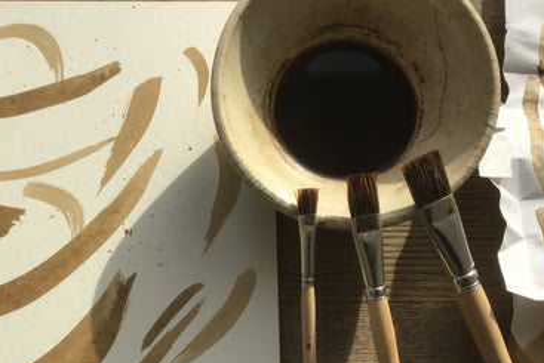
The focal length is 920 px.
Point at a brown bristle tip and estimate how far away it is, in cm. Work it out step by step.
Location: (427, 178)
Edges: (424, 154), (430, 202)
Size in pixels = √((430 - 424)² + (202 - 154)²) = 48 px
True size ≈ 2.3 cm
Depth = focal length · true size / size in pixels = 920 · 2.3 / 48 = 44.1 cm
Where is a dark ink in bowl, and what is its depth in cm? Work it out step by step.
Location: (344, 110)
Edges: (274, 97), (415, 122)
Size in pixels = √((415 - 274)² + (122 - 97)²) = 143 px
True size ≈ 7.8 cm
Depth = focal length · true size / size in pixels = 920 · 7.8 / 143 = 50.2 cm
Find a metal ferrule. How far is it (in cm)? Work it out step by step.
Location: (451, 242)
Edges: (436, 200), (470, 289)
Size in pixels = √((470 - 436)² + (289 - 200)²) = 95 px
True size ≈ 4.8 cm
Depth = focal length · true size / size in pixels = 920 · 4.8 / 95 = 46.5 cm
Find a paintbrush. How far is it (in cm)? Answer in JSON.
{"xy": [479, 311], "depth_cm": 46.1}
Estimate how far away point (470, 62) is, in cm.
46.3
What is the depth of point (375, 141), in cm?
49.0
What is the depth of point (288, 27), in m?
0.487
